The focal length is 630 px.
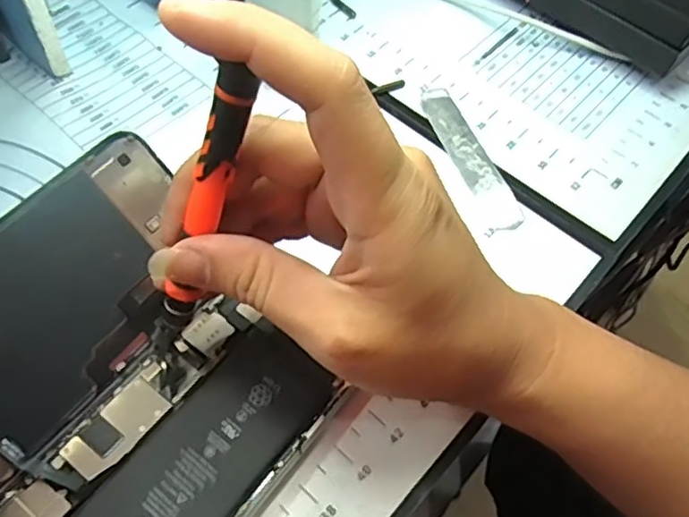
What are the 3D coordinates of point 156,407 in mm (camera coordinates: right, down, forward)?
(-73, 58, 245)

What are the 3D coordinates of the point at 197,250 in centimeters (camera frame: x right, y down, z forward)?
(-4.8, -0.3, 20.5)

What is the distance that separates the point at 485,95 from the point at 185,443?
0.244 meters

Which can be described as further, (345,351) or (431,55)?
(431,55)

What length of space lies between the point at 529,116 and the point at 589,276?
0.101 m

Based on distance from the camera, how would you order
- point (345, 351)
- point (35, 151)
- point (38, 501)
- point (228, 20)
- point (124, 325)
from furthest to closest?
point (35, 151) > point (124, 325) > point (38, 501) > point (345, 351) > point (228, 20)

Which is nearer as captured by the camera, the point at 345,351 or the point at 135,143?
the point at 345,351

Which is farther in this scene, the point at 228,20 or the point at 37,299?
the point at 37,299

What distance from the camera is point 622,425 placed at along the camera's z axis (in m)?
0.221

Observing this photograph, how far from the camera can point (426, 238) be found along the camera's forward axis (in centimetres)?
18.5

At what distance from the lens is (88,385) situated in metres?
0.240

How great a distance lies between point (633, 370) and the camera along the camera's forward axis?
230 mm

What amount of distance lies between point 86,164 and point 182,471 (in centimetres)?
12.1

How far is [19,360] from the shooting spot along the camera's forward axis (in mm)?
228

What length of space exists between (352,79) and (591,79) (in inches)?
9.94

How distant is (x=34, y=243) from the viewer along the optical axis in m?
0.232

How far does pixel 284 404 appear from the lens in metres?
0.250

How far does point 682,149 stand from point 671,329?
0.836 meters

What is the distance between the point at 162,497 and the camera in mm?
226

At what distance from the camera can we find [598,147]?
1.105 feet

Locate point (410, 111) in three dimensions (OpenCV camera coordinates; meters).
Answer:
(0.036, -0.081, 0.345)

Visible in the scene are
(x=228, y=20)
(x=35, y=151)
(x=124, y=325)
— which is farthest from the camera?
(x=35, y=151)

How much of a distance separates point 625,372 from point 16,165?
11.29 inches
